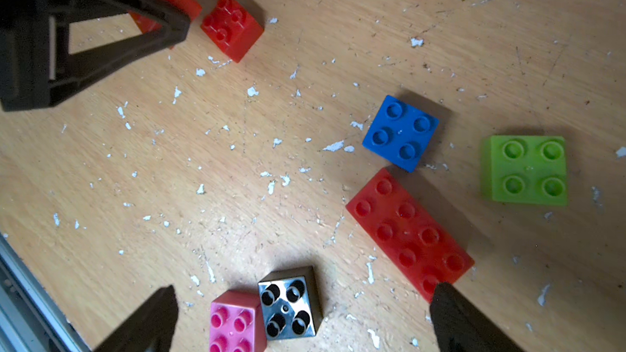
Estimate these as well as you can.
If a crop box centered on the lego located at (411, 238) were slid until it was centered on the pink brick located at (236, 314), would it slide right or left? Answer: left
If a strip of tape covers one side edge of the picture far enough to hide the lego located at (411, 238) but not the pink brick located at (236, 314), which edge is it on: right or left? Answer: right
